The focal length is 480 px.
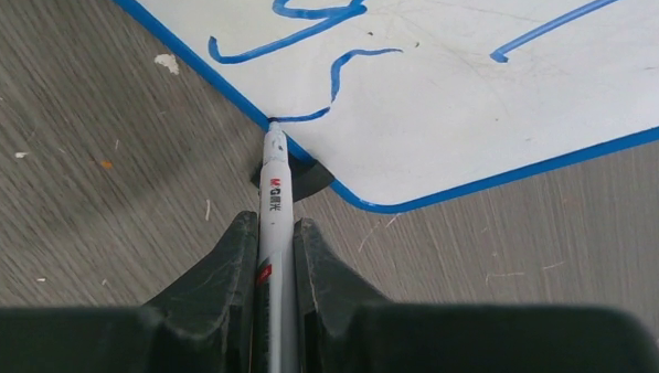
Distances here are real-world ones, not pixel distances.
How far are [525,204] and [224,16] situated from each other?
273 millimetres

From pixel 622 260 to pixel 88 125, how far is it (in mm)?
469

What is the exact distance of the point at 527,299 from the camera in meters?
0.386

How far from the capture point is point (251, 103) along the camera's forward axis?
0.579 ft

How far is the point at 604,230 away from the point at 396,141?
321 mm

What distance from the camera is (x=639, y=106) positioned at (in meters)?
0.160

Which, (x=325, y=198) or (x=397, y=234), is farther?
(x=397, y=234)

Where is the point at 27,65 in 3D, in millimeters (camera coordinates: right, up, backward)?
(-104, 42, -154)

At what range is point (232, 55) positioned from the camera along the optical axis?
0.159m

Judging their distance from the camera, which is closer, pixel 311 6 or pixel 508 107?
pixel 311 6

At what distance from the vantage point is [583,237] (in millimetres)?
410

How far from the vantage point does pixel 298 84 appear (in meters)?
0.167

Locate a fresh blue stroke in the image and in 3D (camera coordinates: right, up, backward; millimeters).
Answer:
(337, 74), at (2, 38, -162)

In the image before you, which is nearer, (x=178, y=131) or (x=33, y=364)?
(x=33, y=364)

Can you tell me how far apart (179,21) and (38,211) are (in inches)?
3.50

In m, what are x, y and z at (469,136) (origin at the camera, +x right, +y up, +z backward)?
(0.051, 0.019, -0.179)

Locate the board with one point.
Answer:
(487, 30)

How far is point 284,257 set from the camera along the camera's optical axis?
0.395 ft

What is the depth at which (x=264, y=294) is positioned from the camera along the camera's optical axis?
110 millimetres

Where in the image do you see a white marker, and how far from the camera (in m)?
(274,187), 0.145 m
